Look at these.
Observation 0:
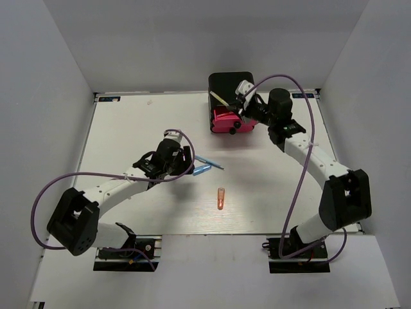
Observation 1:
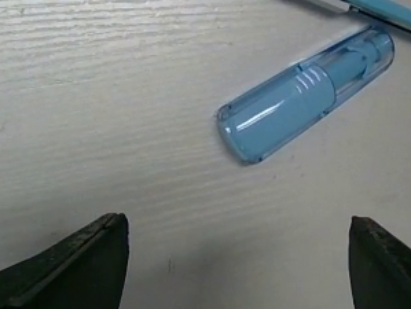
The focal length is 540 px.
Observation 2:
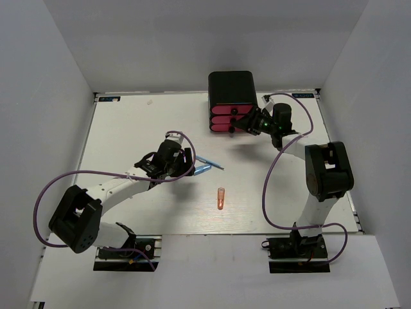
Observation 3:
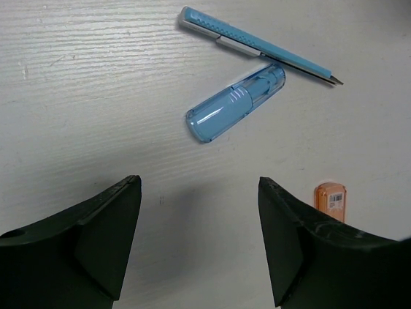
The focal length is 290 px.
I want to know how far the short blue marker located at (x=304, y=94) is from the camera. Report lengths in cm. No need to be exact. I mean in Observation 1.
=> about 22 cm
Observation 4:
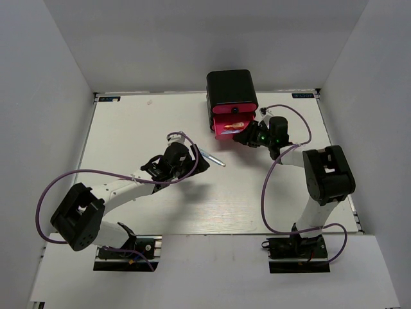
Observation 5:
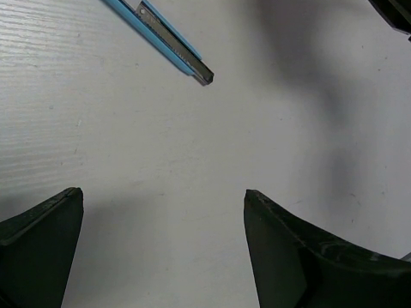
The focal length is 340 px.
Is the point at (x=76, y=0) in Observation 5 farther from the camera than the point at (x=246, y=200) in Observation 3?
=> no
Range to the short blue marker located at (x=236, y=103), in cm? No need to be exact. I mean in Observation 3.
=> about 21 cm
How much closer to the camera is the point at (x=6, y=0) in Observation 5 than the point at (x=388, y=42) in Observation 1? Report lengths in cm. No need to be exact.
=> 6 cm
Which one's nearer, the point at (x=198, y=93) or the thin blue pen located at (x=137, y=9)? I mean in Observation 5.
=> the thin blue pen located at (x=137, y=9)
